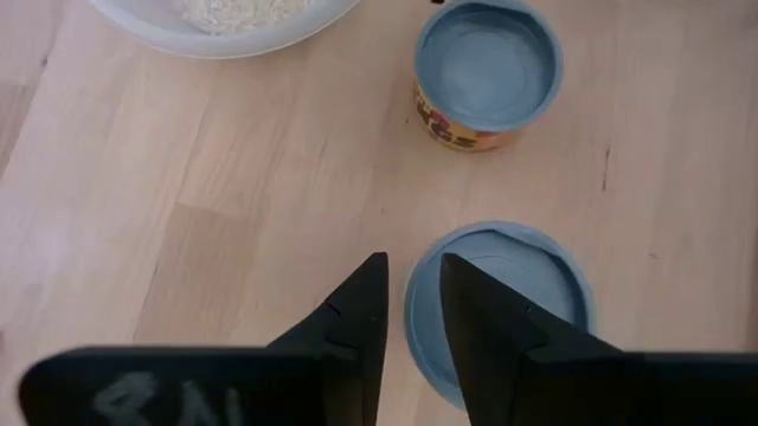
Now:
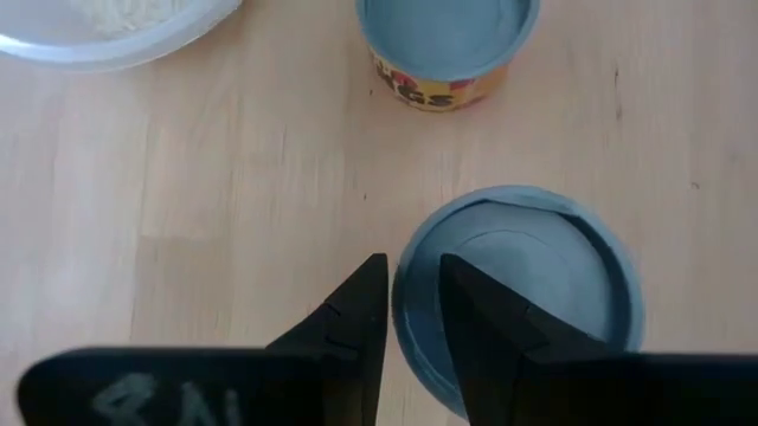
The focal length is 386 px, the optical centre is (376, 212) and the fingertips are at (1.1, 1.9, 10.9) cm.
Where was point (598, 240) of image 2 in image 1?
[571, 278]
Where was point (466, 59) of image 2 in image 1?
[493, 114]
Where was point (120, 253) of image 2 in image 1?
[154, 215]
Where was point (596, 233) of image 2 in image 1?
[571, 273]
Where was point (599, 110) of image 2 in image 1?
[589, 179]
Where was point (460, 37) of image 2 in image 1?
[491, 95]
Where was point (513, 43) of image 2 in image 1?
[534, 111]
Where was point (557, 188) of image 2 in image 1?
[546, 232]
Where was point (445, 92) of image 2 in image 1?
[471, 137]
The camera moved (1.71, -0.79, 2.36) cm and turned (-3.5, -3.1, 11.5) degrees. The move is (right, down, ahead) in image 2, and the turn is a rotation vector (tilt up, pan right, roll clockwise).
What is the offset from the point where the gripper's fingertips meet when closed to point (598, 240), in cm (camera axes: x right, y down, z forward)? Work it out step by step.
Match in image 1: (571, 278)
Lens distortion: small
Without the rotation = (571, 278) rotated by (3.5, 3.1, -11.5) degrees = (604, 213)
Disparity in y = 213 - 240 = -27 px
Pixels from centre = 213 - 212 = 1 px
Depth = (focal length * move down - pixels from centre * move ahead) / disparity = (386 * (-0.79) - 1 * 2.36) / (-27) = (-304.94 - 2.36) / (-27) = -307.3 / (-27) = 11.4 cm
Right of the camera = (x - centre x) * depth / focal length = (598 - 376) * 11.4 / 386 = 6.6 cm
Down from the camera = (y - centre y) * depth / focal length = (240 - 212) * 11.4 / 386 = 0.8 cm
From the fingertips = (right, down, depth) - fingertips = (6.6, 0.8, 11.4) - (1.1, 1.9, 10.9) = (5.5, -1.1, 0.5) cm
Between the fingers? no
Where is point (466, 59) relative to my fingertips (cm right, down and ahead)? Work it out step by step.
Match in image 1: (493, 114)
Lens distortion: small
Without the rotation = (493, 114) rotated by (3.5, 3.1, -11.5) degrees = (493, 62)
Disparity in x = 493 - 466 = 27 px
Pixels from centre = 493 - 376 = 117 px
Depth = (focal length * move right - pixels from centre * move ahead) / disparity = (386 * 1.71 - 117 * 2.36) / 27 = (660.06 - 276.12) / 27 = 383.94 / 27 = 14.2 cm
Right of the camera = (x - centre x) * depth / focal length = (466 - 376) * 14.2 / 386 = 3.3 cm
Down from the camera = (y - centre y) * depth / focal length = (59 - 212) * 14.2 / 386 = -5.6 cm
From the fingertips = (right, down, depth) - fingertips = (3.3, -5.6, 14.2) - (1.1, 1.9, 10.9) = (2.2, -7.5, 3.3) cm
Between the fingers? no
